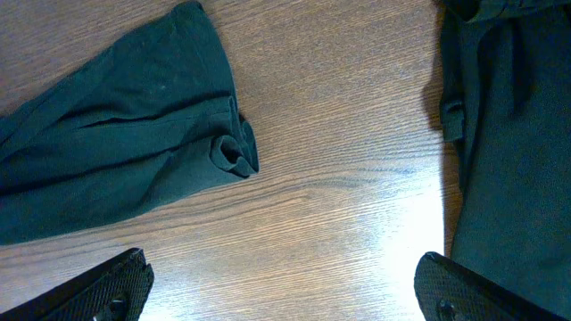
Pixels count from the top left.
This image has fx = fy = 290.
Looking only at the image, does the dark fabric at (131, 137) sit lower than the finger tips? No.
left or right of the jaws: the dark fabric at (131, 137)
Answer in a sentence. To reach the dark fabric at (131, 137), the hand has to go left.
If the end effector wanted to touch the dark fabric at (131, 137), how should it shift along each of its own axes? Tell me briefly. Shift 14.8 cm left, 2.5 cm down and 18.9 cm forward.
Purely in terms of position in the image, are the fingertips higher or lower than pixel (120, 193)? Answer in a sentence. The fingertips are lower in the image.
